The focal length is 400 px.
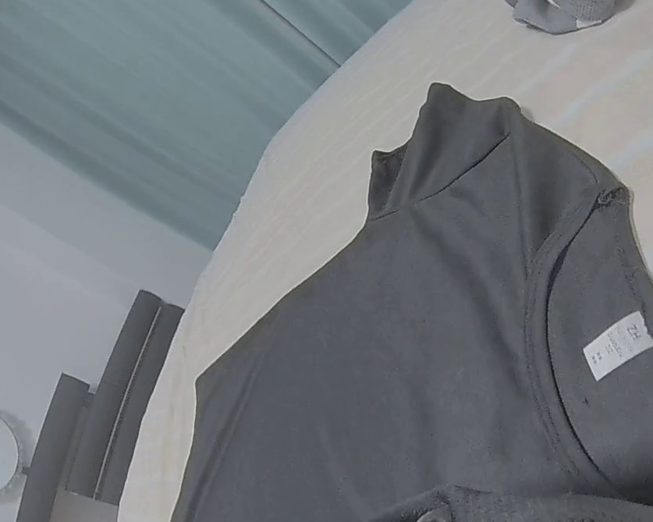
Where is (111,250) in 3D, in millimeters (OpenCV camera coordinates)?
(-1349, -85, 2535)

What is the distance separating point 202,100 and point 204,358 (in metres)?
1.579

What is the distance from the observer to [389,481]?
21.5 centimetres

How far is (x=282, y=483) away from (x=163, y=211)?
2.603 meters

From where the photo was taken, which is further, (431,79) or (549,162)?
(431,79)

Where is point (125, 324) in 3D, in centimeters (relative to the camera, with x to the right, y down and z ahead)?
(-118.7, 34.3, 236.1)

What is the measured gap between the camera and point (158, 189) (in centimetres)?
251.2

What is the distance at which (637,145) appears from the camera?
0.183 metres

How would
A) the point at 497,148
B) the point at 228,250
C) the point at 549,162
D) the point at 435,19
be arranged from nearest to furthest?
the point at 549,162
the point at 497,148
the point at 435,19
the point at 228,250

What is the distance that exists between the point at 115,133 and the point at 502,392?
252.9cm

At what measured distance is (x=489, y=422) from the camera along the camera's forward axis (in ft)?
0.580

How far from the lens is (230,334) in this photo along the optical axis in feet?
2.134

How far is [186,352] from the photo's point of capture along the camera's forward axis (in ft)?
2.958

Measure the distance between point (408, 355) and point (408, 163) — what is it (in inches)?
8.34

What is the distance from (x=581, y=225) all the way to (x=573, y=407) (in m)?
0.102

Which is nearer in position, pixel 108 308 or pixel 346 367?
pixel 346 367

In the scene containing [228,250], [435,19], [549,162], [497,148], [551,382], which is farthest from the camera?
[228,250]

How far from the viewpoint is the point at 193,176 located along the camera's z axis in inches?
93.65

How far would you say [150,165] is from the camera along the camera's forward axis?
92.98 inches

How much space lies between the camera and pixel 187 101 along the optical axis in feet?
6.454

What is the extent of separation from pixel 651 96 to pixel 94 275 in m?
2.760

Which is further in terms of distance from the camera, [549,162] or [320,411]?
[320,411]

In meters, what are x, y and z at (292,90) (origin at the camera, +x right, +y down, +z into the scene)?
(-0.173, -0.743, 1.785)
